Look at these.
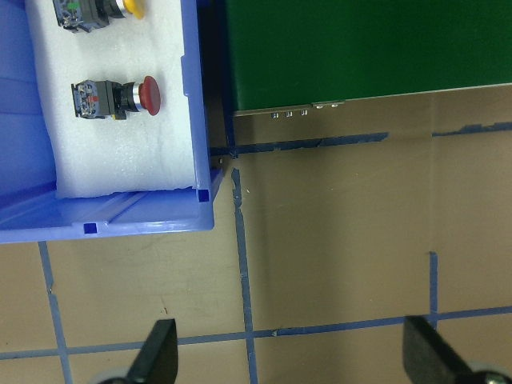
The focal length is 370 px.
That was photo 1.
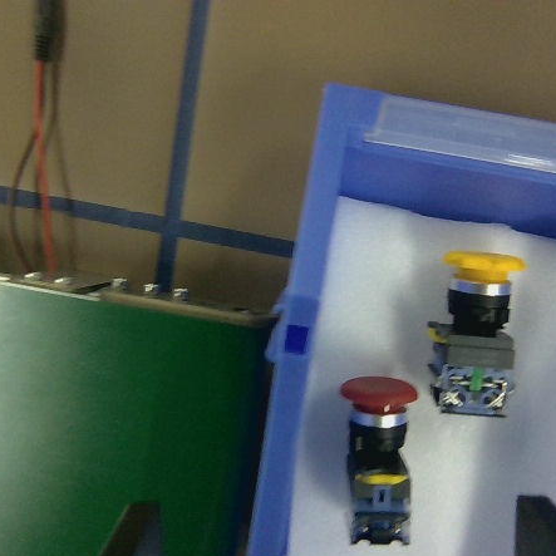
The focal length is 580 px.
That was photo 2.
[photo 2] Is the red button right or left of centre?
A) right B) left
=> A
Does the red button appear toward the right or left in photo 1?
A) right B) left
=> B
